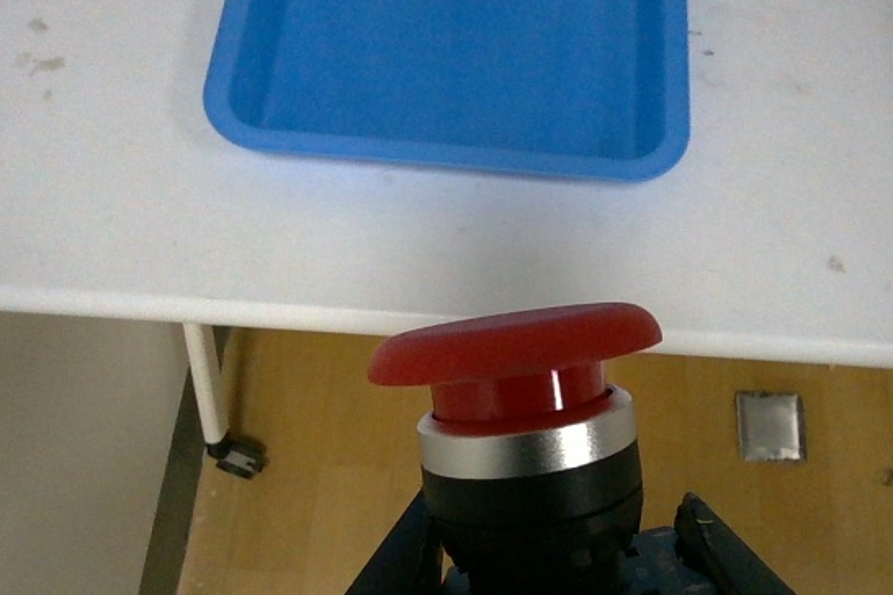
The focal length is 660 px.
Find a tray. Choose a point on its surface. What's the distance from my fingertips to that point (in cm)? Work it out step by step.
Where the fingertips would meet: pixel (549, 490), depth ≈ 10.2 cm
Tray: pixel (501, 61), depth ≈ 40.4 cm
Forward = object depth − fingertip depth = 40.4 − 10.2 = 30.2 cm
Right of the fingertips ≈ -0.3 cm
Down from the fingertips ≈ -20.3 cm
Total distance = √(forward² + right² + down²) = √(30.2² + (-0.3)² + (-20.3)²) = 36.4 cm
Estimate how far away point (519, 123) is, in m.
0.391
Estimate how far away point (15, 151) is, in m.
0.373
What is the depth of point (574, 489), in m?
0.075
